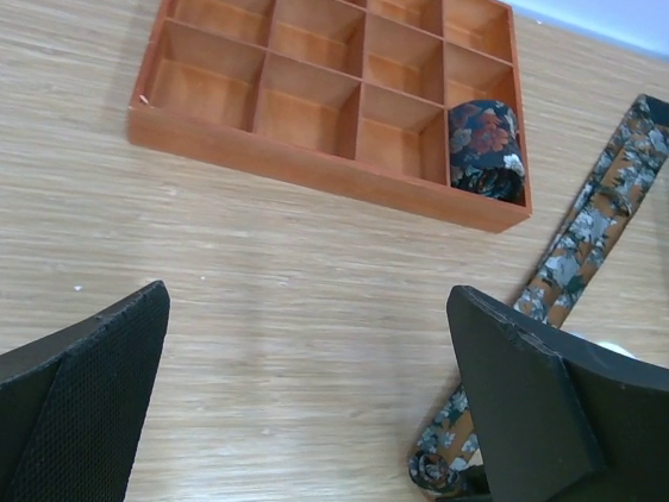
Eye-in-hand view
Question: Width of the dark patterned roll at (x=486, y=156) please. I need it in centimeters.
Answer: around 5.6 cm

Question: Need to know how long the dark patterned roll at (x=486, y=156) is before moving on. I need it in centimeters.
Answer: around 8.3 cm

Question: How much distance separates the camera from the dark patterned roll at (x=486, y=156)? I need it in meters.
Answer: around 0.380 m

